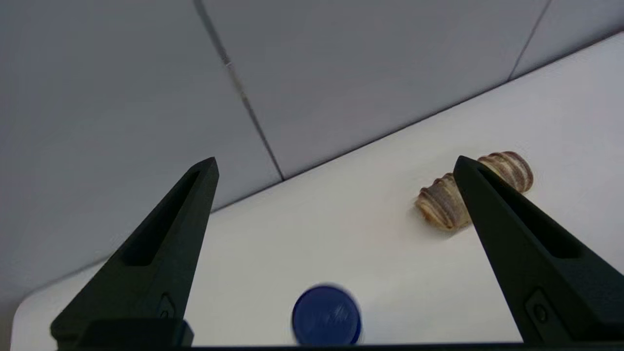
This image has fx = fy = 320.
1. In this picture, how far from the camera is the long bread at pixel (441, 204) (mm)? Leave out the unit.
387
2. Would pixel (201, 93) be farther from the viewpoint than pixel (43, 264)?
no
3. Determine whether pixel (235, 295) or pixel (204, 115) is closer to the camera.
pixel (204, 115)
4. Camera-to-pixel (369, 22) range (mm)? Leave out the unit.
318
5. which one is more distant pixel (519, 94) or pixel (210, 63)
pixel (519, 94)
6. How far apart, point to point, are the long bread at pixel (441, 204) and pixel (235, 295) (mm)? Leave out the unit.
288
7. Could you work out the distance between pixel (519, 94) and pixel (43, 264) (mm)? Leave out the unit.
734
